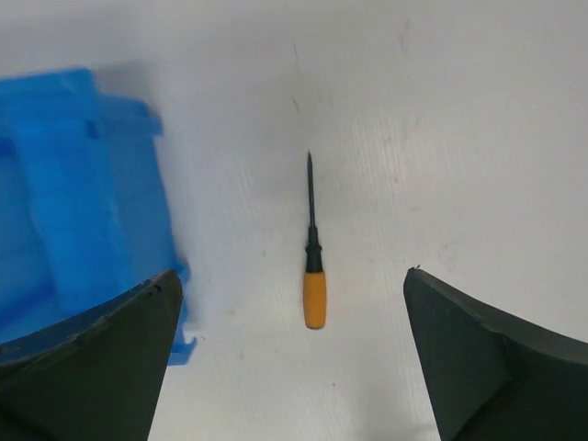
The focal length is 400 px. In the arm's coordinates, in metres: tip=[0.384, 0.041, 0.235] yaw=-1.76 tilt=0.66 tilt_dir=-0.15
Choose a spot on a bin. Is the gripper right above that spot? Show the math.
Bin: pixel (27, 201)
Spot straight below the gripper: (304, 189)
Gap right in the image ≈ -0.253 m
Gap up in the image ≈ -0.008 m
Image right, in the arm's axes = (cos(yaw), sin(yaw)) = (cos(-1.76), sin(-1.76)) = (-0.188, -0.982)
Image up, in the arm's axes = (-sin(yaw), cos(yaw)) = (0.982, -0.188)
Move = gap right × image right + gap up × image up = -0.253 × (-0.188, -0.982) + (-0.008) × (0.982, -0.188) = (0.040, 0.250) m
Goal = tip + move = (0.384, 0.041) + (0.040, 0.250) = (0.424, 0.291) m
Distance to move = √(0.040² + 0.250²) = 0.253 m
Lined up (within 0.02 m)? 0.253 ≥ 0.02, so no
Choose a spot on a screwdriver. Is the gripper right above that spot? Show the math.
Screwdriver: pixel (314, 276)
Spot straight below the gripper: (304, 189)
Gap right in the image ≈ 0.009 m
Gap up in the image ≈ -0.080 m
Image right, in the arm's axes = (cos(yaw), sin(yaw)) = (cos(-1.76), sin(-1.76)) = (-0.188, -0.982)
Image up, in the arm's axes = (-sin(yaw), cos(yaw)) = (0.982, -0.188)
Move = gap right × image right + gap up × image up = 0.009 × (-0.188, -0.982) + (-0.080) × (0.982, -0.188) = (-0.080, 0.006) m
Goal = tip + move = (0.384, 0.041) + (-0.080, 0.006) = (0.304, 0.047) m
Distance to move = √((-0.080)² + 0.006²) = 0.080 m
Lined up (within 0.02 m)? 0.080 ≥ 0.02, so no
